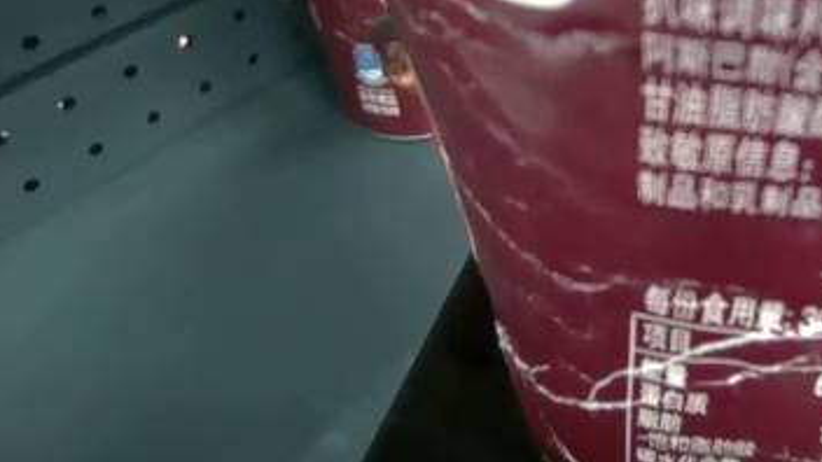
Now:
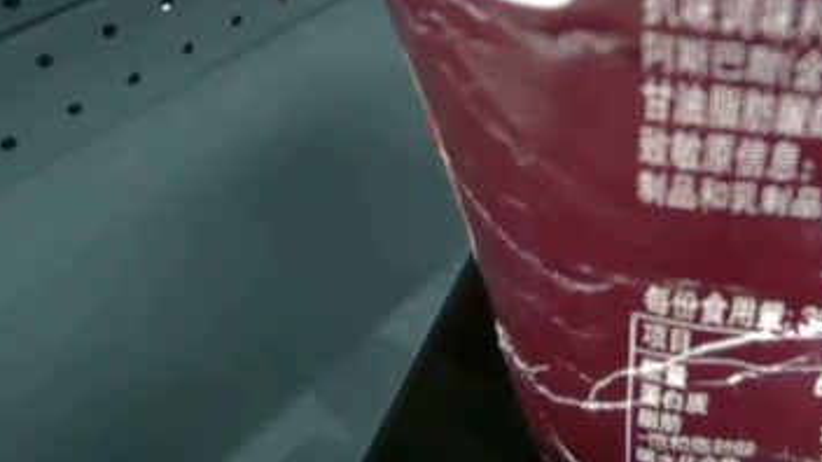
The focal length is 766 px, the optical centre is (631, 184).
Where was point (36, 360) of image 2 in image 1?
[56, 403]
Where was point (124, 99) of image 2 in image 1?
[144, 137]
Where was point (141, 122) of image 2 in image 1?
[156, 158]
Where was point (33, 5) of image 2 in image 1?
[52, 45]
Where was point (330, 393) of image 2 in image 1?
[347, 433]
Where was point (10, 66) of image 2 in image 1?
[34, 109]
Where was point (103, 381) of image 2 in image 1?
[123, 423]
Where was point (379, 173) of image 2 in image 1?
[392, 208]
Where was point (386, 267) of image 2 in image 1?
[400, 304]
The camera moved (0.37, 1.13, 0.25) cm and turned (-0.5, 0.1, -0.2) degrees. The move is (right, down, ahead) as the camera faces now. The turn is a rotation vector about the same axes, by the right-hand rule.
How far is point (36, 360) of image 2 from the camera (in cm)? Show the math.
In image 1: (56, 403)
Lens distortion: too large to triangulate
Depth ~ 23.2 cm
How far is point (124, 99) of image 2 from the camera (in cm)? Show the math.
In image 1: (144, 137)
Lens distortion: small
Corrected for the turn = (144, 137) rotated by (0.5, -0.1, 0.2) degrees = (142, 129)
Parallax in y = 129 - 99 = 30 px
Pixels from centre = 129 - 184 = -55 px
Depth = (focal length * move down - pixels from centre * move ahead) / parallax = (766 * 1.13 - (-55) * 0.25) / 30 = (865.58 - (-13.75)) / 30 = 879.33 / 30 = 29.3 cm
